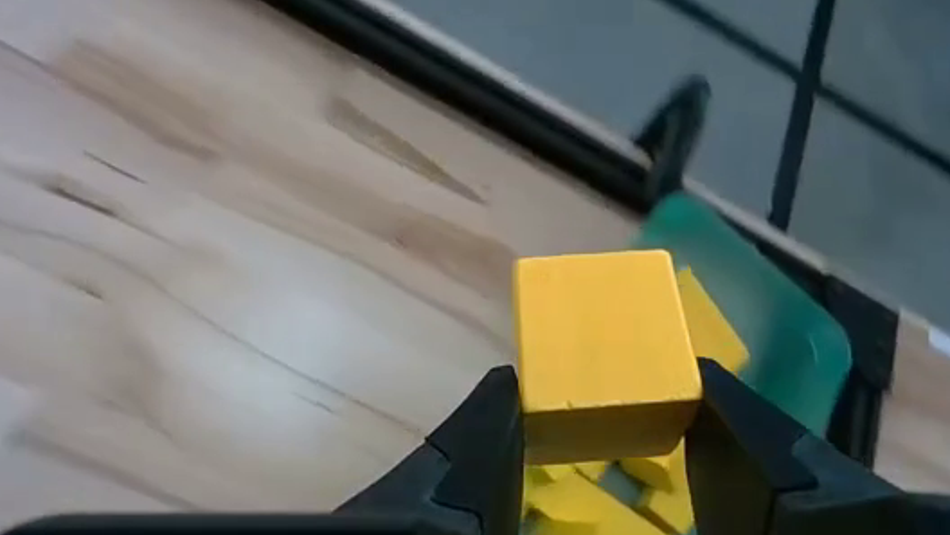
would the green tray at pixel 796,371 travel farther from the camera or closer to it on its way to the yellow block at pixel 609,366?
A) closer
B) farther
A)
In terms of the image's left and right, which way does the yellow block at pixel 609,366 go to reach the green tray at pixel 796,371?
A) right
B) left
A)
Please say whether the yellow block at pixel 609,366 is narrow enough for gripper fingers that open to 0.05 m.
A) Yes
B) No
A)
